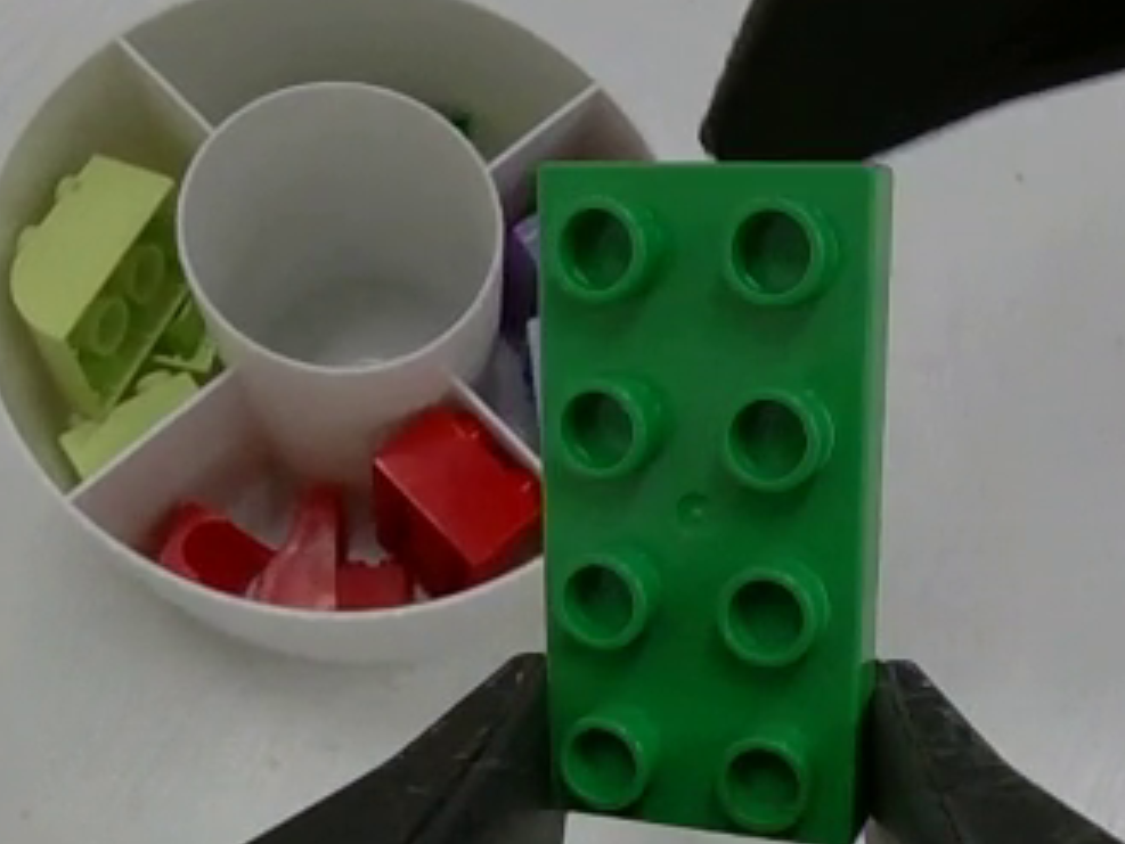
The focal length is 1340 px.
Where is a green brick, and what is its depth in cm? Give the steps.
Pixel: (712, 497)
Edges: (701, 829), (717, 163)
Apparent size = √((717 − 701)² + (829 − 163)²) = 666 px
True size ≈ 6.3 cm
Depth = focal length × true size ÷ apparent size = 1340 × 6.3 ÷ 666 = 12.7 cm
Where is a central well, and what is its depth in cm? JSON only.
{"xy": [347, 234], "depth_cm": 29.7}
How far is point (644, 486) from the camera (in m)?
0.13
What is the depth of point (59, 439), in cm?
28.2
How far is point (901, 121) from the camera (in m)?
0.14
